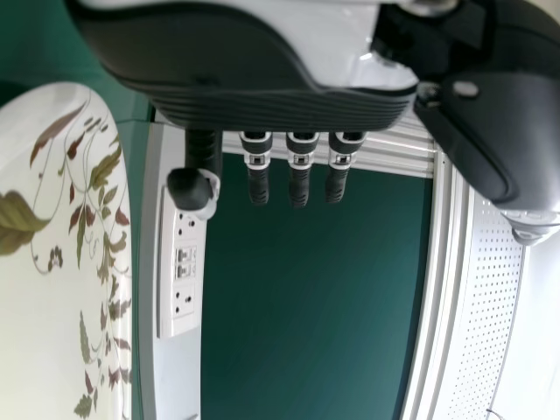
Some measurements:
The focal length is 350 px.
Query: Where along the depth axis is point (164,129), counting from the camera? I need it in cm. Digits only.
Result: 39.7
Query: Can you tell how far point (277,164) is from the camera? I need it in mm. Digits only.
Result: 543
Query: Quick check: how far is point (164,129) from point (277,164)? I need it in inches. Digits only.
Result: 7.9
